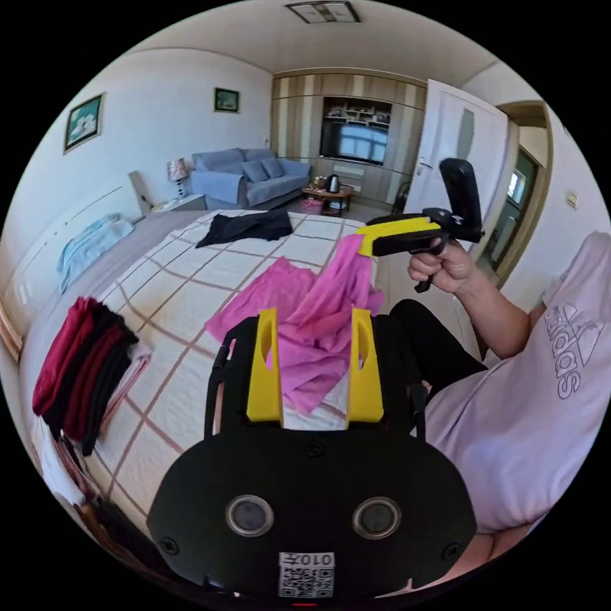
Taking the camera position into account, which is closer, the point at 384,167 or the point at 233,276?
the point at 233,276

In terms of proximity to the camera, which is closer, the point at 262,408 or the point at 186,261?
the point at 262,408

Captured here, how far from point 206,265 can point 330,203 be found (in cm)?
203.2

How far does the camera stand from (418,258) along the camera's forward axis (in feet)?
0.681

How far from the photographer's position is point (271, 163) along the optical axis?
2.211m

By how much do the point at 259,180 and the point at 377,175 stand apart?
6.350 ft

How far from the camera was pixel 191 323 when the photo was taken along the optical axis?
362 millimetres

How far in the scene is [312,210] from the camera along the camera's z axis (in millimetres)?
1778

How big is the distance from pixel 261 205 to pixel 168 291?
5.915 feet

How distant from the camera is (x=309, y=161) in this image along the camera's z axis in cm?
252.8

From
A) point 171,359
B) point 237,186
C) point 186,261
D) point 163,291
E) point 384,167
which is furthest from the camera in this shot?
point 384,167

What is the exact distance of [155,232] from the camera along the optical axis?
0.760 metres

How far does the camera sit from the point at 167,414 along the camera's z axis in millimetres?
226

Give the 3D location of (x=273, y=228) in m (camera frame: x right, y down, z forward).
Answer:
(-0.128, -0.318, 0.636)

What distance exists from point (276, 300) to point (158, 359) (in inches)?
11.82

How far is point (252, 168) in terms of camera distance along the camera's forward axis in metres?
1.936

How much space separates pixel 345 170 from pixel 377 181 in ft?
1.938

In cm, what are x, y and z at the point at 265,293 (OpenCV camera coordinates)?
(-10.0, -4.5, 41.9)

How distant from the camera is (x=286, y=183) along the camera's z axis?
2055mm

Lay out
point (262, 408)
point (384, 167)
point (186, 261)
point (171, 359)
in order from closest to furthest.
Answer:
point (262, 408) < point (171, 359) < point (186, 261) < point (384, 167)

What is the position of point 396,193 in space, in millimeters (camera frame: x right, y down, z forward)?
(1526, -2029, 2454)

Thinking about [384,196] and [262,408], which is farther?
[384,196]

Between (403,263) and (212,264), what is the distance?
5.638 feet
